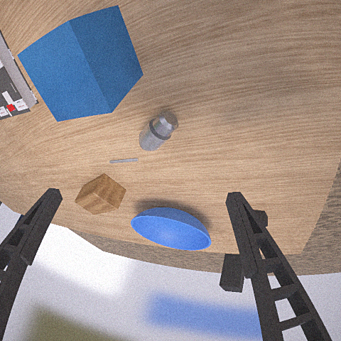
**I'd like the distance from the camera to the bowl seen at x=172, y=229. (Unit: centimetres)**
It's 30.9 centimetres away.

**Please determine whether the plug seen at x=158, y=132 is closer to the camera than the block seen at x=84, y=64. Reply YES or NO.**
NO

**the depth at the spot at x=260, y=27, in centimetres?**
Looks like 8.2 centimetres.

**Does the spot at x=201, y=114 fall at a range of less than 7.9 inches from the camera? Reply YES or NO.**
YES

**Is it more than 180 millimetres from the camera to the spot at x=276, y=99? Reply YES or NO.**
NO

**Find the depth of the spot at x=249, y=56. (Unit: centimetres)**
Roughly 9.8 centimetres from the viewpoint.

